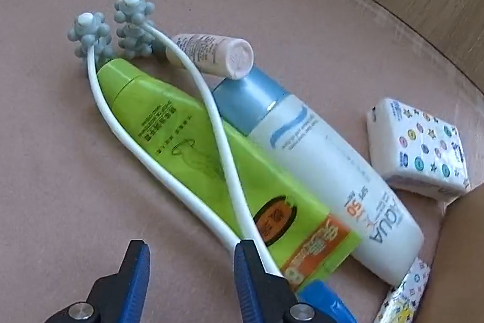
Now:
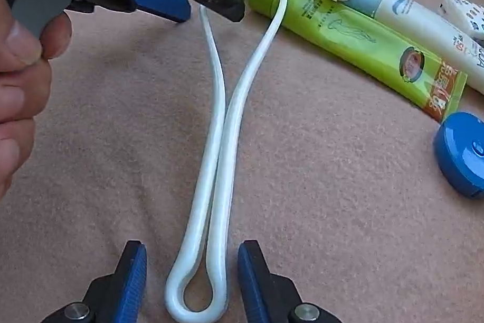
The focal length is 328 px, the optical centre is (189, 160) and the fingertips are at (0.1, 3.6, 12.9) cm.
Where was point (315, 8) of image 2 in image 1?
[160, 124]
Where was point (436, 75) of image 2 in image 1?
[308, 236]
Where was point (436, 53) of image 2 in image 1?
[323, 205]
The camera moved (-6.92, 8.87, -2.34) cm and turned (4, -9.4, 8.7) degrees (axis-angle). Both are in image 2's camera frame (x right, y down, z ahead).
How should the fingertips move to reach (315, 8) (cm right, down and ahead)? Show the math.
Same point in image 1: (160, 124)
Lens distortion: too large to triangulate
Depth by eye ≈ 18.1 cm
Right of the camera ≈ 8.0 cm
Down from the camera ≈ -9.6 cm
From the fingertips = (right, down, depth) - fingertips = (8.0, -9.6, 18.1) - (0.1, 3.6, 12.9) = (7.9, -13.2, 5.2) cm
Between the fingers? no
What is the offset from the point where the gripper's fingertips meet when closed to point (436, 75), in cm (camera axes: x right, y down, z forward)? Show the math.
Same point in image 1: (308, 236)
Lens distortion: too large to triangulate
Depth by eye ≈ 15.3 cm
Right of the camera ≈ 15.1 cm
Down from the camera ≈ -5.2 cm
From the fingertips = (right, down, depth) - fingertips = (15.1, -5.2, 15.3) - (0.1, 3.6, 12.9) = (15.0, -8.8, 2.4) cm
Between the fingers? no
